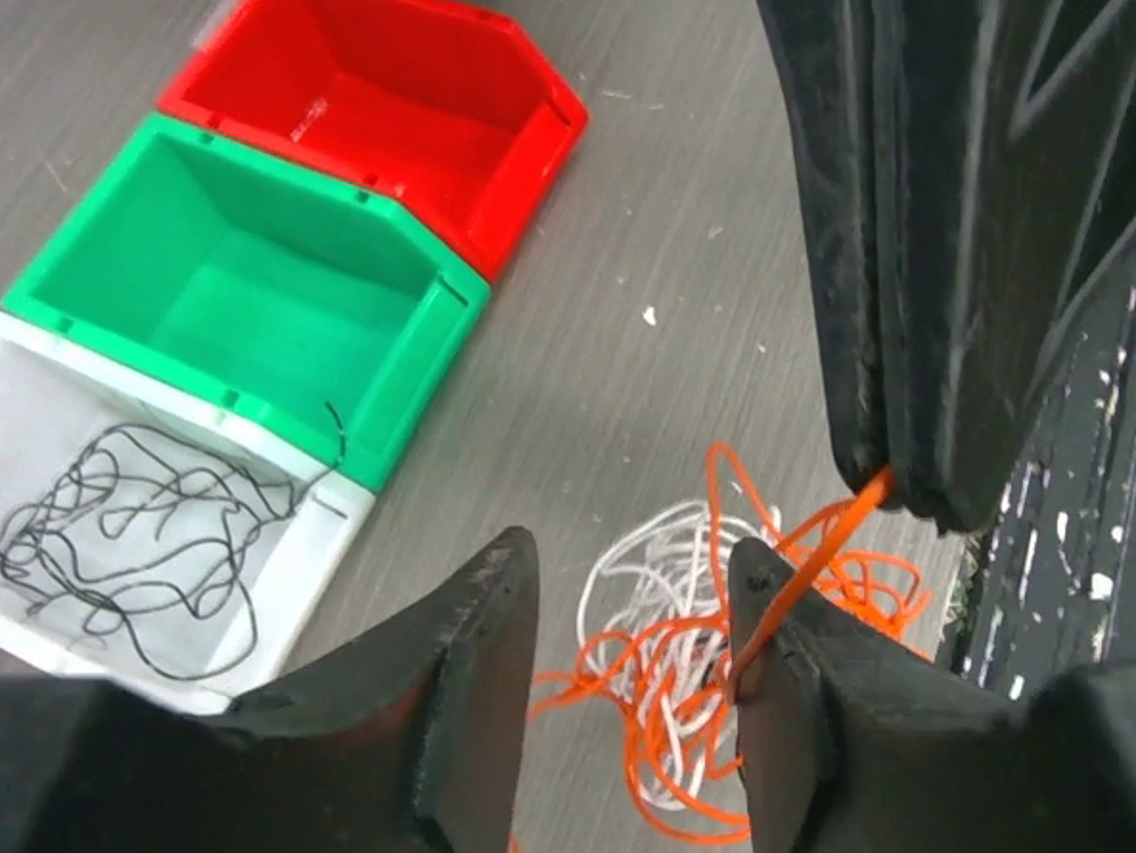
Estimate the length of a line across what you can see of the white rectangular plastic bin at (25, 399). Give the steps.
True size ≈ 12.0 cm
Edges: (25, 660), (166, 386)
Size in the image = √((166 - 25)² + (660 - 386)²) = 308 px
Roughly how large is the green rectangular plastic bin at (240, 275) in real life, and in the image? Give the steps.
True size ≈ 18.6 cm
Edges: (84, 198), (443, 375)
Size in the image = √((443 - 84)² + (375 - 198)²) = 400 px
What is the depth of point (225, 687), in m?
0.349
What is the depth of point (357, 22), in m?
0.459
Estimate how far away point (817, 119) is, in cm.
7.7
